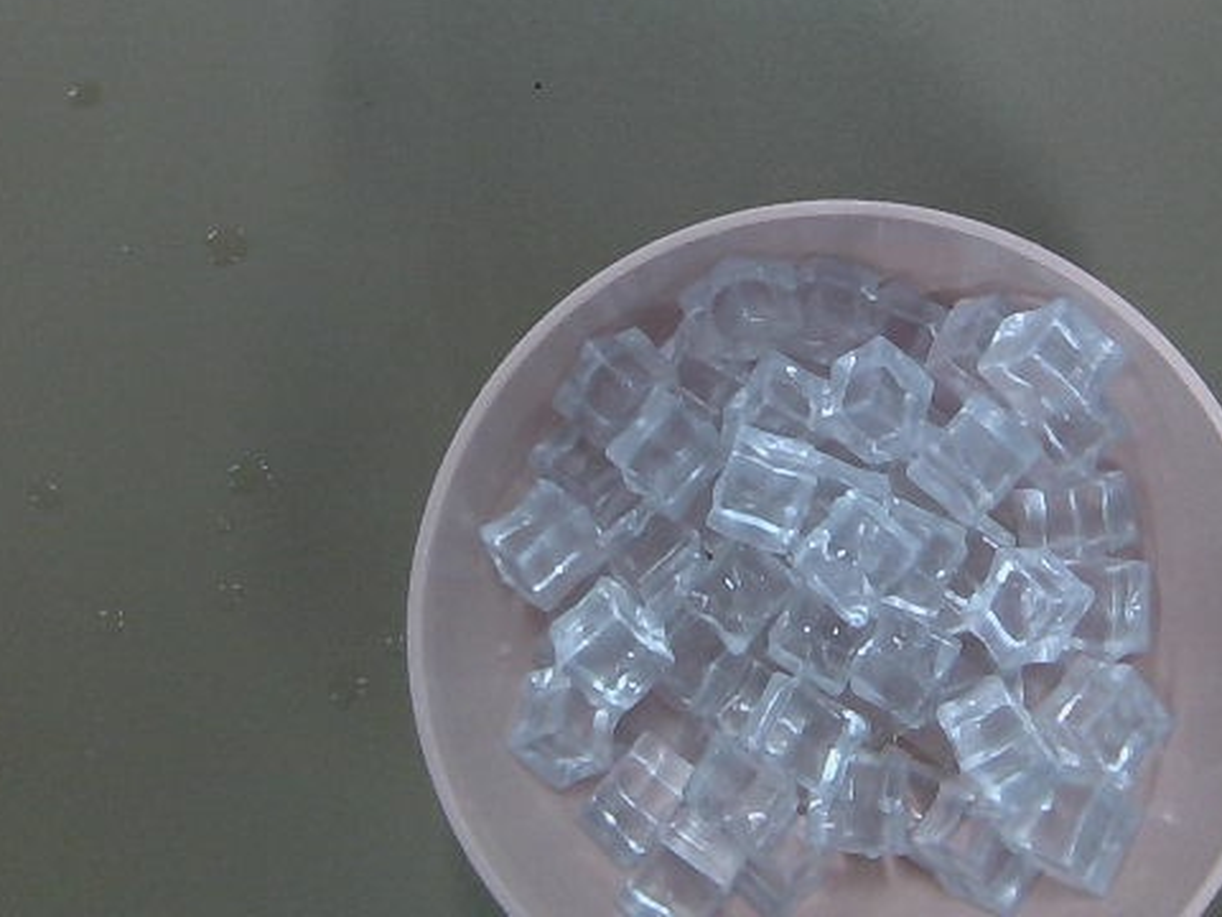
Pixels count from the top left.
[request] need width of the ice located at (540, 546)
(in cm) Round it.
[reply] roughly 3 cm
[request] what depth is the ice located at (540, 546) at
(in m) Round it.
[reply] It's about 0.30 m away.
